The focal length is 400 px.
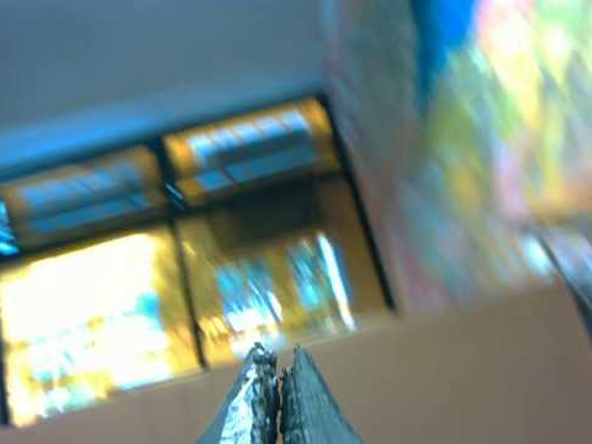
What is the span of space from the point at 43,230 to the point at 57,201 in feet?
0.736

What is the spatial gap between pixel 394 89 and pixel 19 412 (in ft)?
9.785

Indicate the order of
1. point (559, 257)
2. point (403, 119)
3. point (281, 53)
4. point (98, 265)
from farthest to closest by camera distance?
point (98, 265) > point (281, 53) > point (403, 119) > point (559, 257)

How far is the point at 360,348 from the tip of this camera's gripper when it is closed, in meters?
0.687

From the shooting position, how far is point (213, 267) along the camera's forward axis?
9.117ft

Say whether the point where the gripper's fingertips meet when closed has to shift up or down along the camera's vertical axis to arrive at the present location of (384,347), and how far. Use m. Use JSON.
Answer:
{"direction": "down", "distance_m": 0.196}

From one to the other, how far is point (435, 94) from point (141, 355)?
2.420 m

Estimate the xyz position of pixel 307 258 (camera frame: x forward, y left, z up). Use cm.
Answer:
(276.0, -7.9, -24.9)

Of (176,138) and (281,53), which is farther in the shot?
(176,138)

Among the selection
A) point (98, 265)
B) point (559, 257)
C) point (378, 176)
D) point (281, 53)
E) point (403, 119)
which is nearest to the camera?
point (559, 257)

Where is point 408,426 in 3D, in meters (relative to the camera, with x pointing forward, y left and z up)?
(0.705, -0.198, -0.359)

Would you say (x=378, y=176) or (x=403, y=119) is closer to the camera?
(x=403, y=119)

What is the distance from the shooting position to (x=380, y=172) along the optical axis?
2.053m

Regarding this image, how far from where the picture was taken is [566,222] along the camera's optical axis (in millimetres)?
784

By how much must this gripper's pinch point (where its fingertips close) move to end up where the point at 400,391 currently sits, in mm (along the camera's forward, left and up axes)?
(624, -189, -269)

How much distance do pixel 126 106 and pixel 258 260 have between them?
1364mm

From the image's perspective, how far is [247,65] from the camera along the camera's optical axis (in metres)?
2.614

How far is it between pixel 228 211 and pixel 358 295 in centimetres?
107.4

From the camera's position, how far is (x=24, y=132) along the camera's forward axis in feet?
8.561

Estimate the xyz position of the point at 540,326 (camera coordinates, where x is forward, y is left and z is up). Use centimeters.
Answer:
(72.8, -44.3, -18.9)

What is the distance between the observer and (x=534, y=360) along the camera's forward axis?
716mm

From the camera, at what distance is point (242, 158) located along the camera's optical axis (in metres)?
2.924

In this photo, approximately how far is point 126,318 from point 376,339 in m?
2.408

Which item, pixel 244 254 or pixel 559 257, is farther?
pixel 244 254

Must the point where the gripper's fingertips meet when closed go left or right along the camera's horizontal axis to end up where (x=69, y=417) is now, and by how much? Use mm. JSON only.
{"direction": "left", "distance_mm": 428}

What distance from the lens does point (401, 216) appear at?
1886 millimetres

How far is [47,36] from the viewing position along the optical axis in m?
2.251
